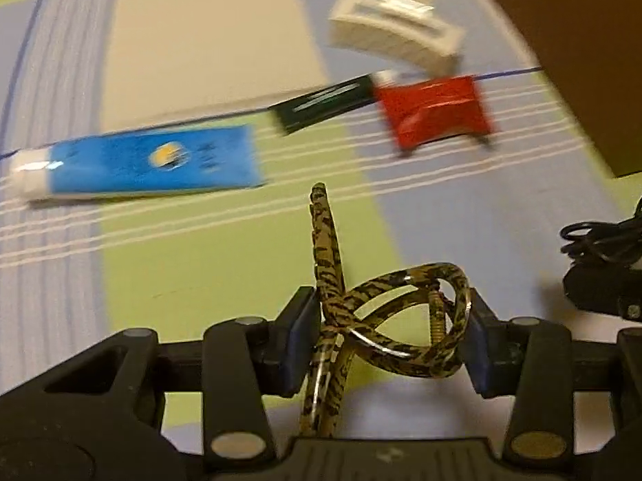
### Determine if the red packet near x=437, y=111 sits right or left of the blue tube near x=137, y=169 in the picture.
Right.

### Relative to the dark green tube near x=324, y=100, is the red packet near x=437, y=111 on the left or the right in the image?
Right.

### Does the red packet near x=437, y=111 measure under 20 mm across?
No.

